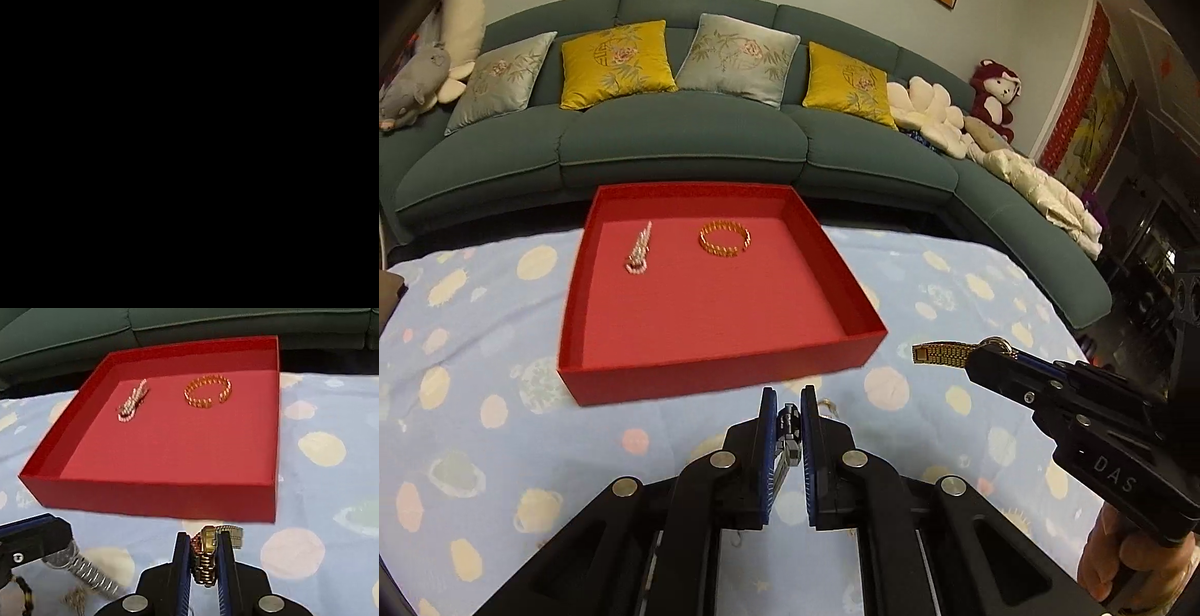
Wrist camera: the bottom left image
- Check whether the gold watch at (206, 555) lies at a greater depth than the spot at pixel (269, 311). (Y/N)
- N.
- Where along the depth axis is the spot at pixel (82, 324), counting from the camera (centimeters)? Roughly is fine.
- 94 centimeters.
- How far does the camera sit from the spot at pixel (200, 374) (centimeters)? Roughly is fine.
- 43 centimeters.
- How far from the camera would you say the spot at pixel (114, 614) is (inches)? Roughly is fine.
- 3 inches.
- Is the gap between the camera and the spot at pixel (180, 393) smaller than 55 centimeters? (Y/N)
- Y.
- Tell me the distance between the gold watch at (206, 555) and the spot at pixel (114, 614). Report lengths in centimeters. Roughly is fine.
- 5 centimeters.
